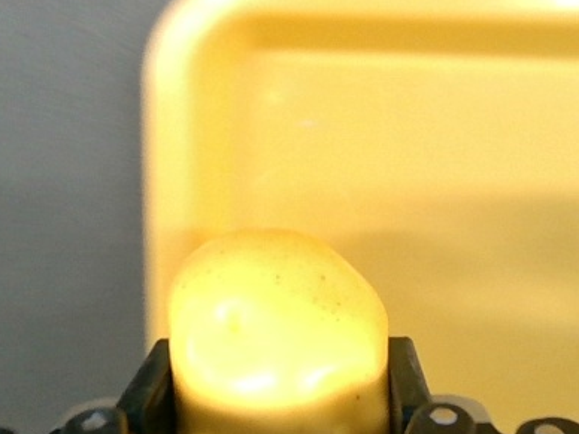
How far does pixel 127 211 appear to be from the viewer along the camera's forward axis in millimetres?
228

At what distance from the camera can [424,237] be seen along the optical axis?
220 mm

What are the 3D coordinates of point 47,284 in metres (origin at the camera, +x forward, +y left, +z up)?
(0.236, 0.095, -0.026)

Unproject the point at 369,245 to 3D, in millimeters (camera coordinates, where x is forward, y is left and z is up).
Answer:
(221, -31, -11)

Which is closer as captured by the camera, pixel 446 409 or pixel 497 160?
pixel 446 409

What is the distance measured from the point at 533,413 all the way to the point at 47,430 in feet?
0.648

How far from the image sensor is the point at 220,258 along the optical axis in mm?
152

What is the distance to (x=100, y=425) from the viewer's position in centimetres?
11.9

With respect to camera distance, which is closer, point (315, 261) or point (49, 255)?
point (315, 261)

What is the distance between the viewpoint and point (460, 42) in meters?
0.199

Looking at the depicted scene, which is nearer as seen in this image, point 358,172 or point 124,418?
point 124,418

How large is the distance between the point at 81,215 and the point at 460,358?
0.519ft

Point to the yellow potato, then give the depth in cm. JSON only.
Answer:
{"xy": [275, 331], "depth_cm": 14.3}

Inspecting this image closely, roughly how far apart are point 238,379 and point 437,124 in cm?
12.3

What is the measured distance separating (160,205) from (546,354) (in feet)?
0.523

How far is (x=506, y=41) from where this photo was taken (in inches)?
7.76

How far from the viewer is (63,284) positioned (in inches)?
9.26

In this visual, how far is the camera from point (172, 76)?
0.611 ft
